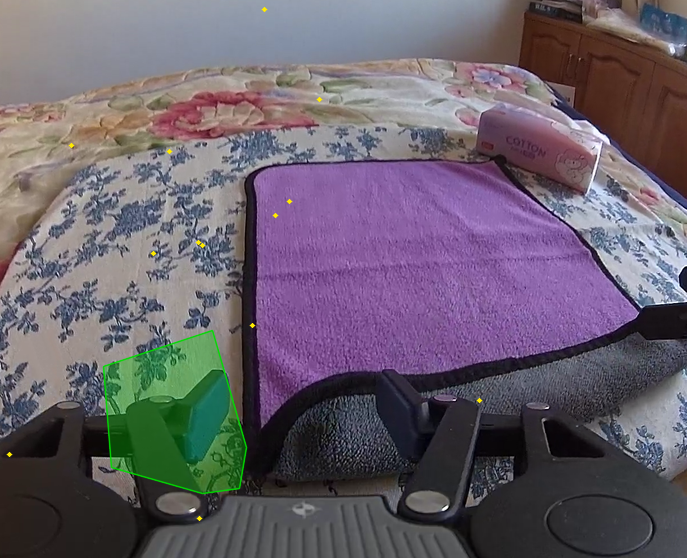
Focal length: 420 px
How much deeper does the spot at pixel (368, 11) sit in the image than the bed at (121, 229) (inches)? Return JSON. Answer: {"result_in": 44.2}
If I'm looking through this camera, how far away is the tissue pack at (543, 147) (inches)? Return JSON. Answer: {"result_in": 17.8}
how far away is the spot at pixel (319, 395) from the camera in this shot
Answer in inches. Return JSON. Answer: {"result_in": 6.3}
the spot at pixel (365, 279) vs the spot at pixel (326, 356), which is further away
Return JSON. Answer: {"result": "spot at pixel (365, 279)"}
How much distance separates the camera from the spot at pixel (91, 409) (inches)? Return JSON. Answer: {"result_in": 7.4}
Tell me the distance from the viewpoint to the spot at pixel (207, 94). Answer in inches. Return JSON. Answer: {"result_in": 28.1}
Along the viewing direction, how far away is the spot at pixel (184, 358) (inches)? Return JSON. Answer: {"result_in": 8.8}
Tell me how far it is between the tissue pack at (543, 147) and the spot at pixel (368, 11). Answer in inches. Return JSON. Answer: {"result_in": 53.5}
